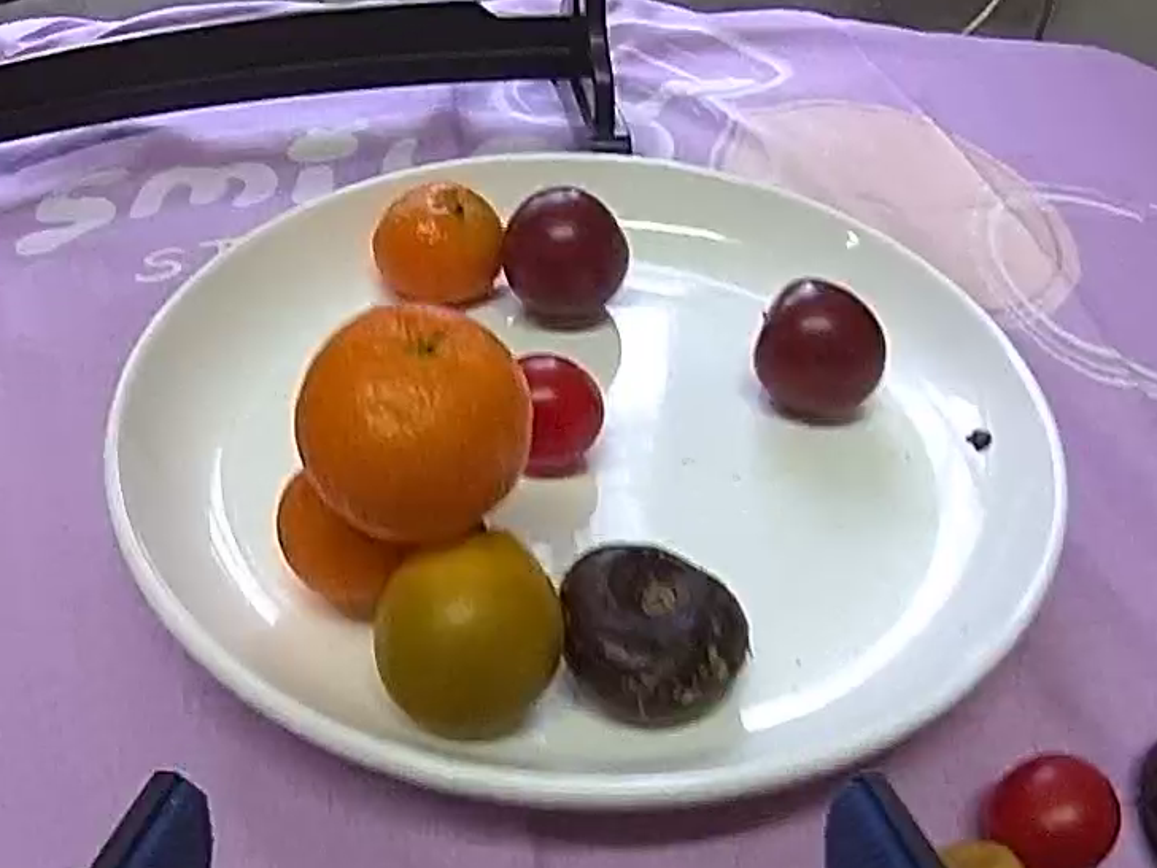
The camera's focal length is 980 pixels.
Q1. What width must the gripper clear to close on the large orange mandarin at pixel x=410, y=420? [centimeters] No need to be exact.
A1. About 4 centimeters

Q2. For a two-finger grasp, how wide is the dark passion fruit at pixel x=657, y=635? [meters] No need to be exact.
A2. About 0.04 meters

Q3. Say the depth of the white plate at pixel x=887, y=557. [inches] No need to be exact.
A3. About 10 inches

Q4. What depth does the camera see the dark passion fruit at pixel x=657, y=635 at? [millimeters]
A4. About 196 millimeters

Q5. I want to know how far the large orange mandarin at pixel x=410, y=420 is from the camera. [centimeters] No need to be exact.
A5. About 17 centimeters

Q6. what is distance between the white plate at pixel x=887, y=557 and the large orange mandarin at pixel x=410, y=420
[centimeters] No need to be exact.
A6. About 14 centimeters

